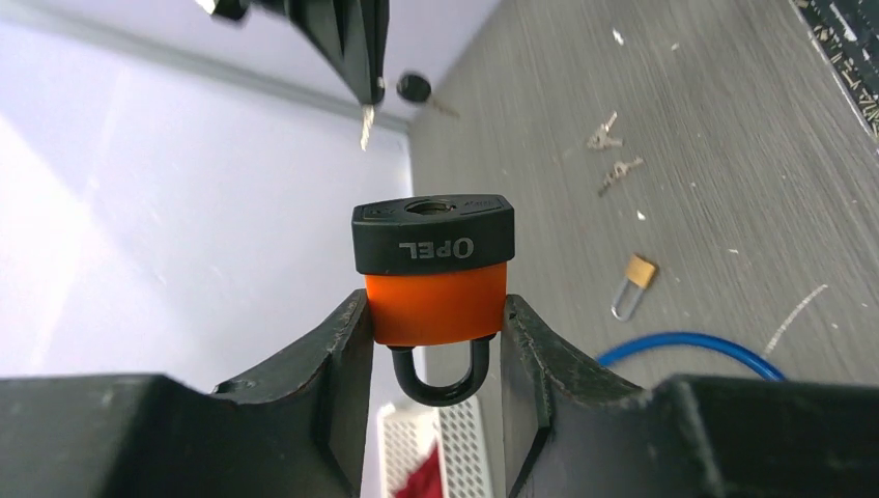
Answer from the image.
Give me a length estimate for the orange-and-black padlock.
around 71 millimeters
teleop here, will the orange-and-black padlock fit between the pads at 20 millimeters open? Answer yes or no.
no
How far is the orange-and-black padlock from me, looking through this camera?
around 119 millimeters
